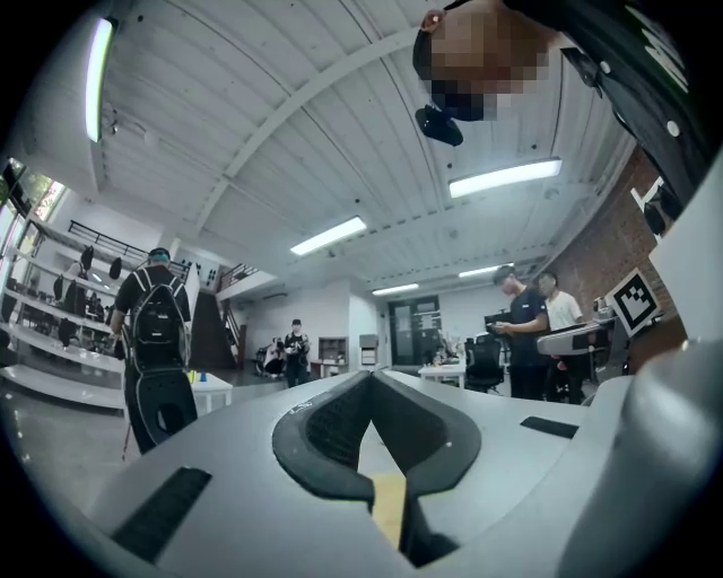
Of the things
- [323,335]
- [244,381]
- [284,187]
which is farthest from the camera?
[323,335]

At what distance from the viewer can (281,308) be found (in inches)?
192.94

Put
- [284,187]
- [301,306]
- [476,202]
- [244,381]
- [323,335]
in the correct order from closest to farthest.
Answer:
1. [284,187]
2. [476,202]
3. [244,381]
4. [323,335]
5. [301,306]

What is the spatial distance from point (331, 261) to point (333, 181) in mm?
1997

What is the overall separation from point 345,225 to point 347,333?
2.637m

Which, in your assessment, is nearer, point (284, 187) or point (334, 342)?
point (284, 187)

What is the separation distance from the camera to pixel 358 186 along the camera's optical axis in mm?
1825

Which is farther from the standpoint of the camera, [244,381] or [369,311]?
[369,311]

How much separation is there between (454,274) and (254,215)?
4.534 m

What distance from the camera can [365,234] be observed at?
2.737 m

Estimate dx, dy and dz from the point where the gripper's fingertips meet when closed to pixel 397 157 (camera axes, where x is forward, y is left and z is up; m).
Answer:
(1.354, -0.295, 1.366)

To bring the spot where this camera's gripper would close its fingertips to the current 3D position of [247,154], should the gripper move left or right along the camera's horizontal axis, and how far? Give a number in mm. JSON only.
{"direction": "left", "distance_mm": 1081}

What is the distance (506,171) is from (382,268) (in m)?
3.095

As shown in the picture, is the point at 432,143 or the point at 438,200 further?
the point at 438,200

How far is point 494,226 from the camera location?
2.429 m

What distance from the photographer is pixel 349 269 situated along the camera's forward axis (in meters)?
4.000

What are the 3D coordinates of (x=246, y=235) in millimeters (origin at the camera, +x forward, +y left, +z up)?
(2497, 2043, 891)

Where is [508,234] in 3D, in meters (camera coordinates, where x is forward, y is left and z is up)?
(2.591, -2.663, 1.004)

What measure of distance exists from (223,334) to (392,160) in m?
6.239

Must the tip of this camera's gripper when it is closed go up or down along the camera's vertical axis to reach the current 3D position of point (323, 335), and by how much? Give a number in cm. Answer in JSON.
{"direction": "down", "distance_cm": 113.9}

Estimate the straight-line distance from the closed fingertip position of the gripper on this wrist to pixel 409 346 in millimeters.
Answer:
5597

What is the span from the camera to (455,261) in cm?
372.7

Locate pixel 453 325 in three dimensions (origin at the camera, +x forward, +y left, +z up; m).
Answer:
(4.715, -2.578, -1.139)

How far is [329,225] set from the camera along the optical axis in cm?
245.8

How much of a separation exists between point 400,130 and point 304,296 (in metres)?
4.376

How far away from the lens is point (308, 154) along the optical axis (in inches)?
54.28

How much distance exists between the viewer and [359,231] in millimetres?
2678
